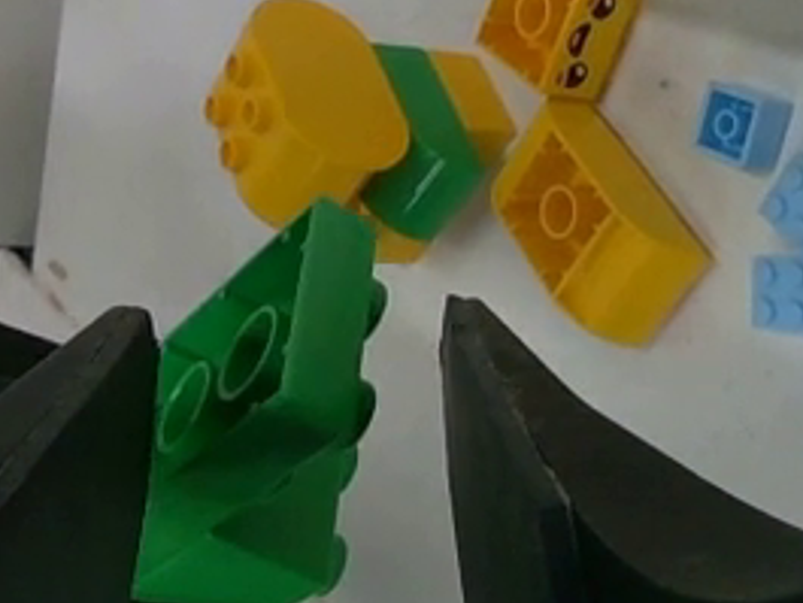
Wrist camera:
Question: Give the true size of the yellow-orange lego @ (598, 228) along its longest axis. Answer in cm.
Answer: around 5.6 centimeters

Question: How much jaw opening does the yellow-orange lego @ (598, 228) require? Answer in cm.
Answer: About 3.6 centimeters across.

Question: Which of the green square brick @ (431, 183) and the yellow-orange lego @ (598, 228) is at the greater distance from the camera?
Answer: That's the green square brick.

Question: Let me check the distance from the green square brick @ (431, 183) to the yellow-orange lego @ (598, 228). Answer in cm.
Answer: About 5.8 centimeters apart.

